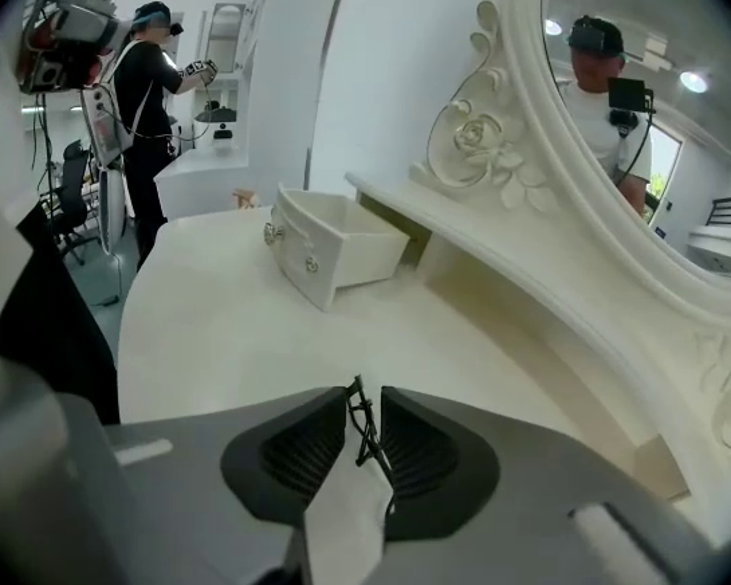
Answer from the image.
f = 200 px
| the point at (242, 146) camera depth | 1074 mm |
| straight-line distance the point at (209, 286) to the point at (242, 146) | 1469 mm |
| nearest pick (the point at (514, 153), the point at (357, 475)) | The point at (357, 475) |
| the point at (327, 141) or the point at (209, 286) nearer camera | The point at (209, 286) |
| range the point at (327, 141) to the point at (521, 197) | 722 mm |
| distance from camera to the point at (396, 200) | 229 mm |
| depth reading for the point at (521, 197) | 203 mm |
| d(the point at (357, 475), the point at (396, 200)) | 266 mm |
